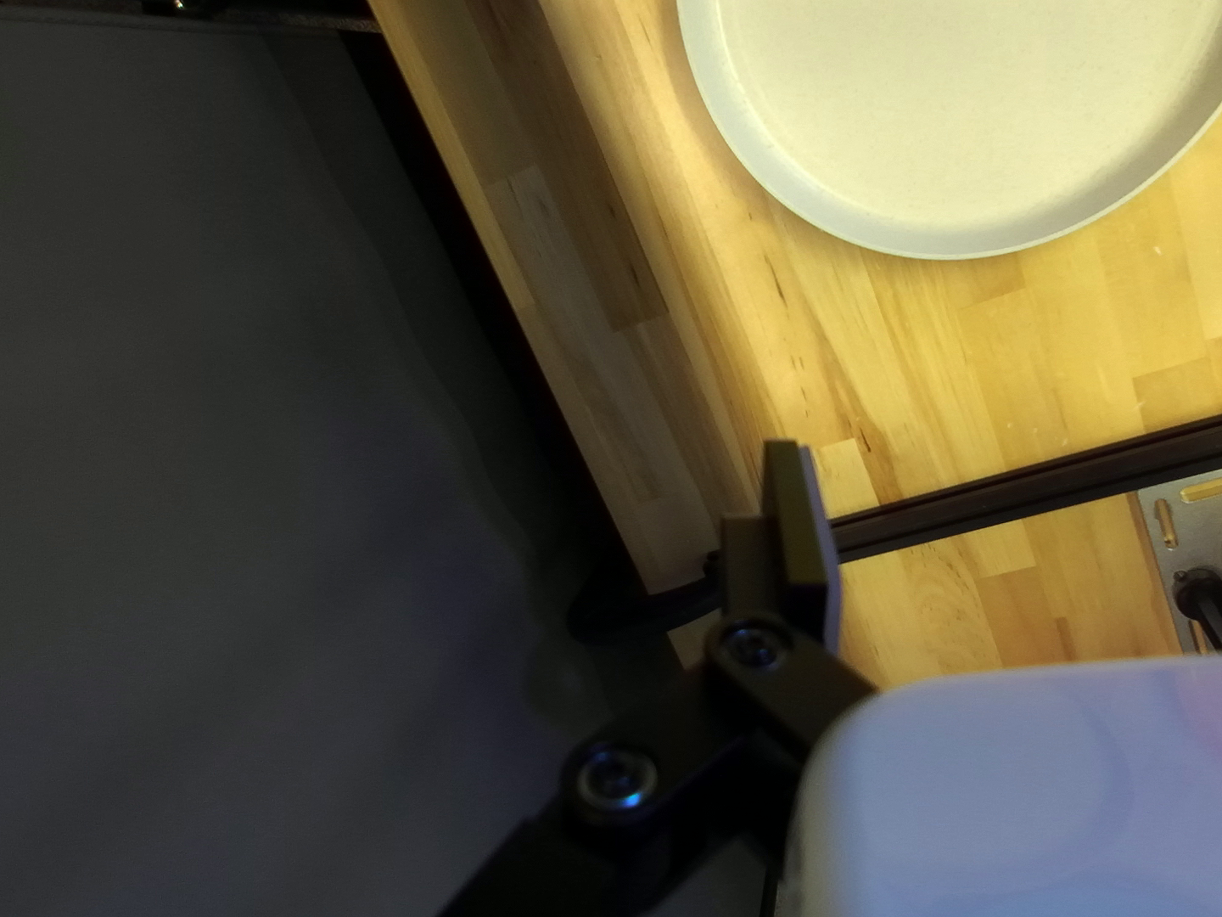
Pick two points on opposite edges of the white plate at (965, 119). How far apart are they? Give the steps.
Real size ≈ 21.4 cm
Edges: (720, 130), (1205, 130)
Size in the image = 1205 − 720 = 485 px
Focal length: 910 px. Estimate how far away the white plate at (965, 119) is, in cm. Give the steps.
Distance from the camera = focal length × real size / size in the image = 910 × 21.4 / 485 = 40.2 cm
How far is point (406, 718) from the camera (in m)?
0.461
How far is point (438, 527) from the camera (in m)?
0.533
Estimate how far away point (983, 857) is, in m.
0.065
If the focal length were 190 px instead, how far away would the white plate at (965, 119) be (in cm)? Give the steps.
Distance from the camera = focal length × real size / size in the image = 190 × 21.4 / 485 = 8.4 cm
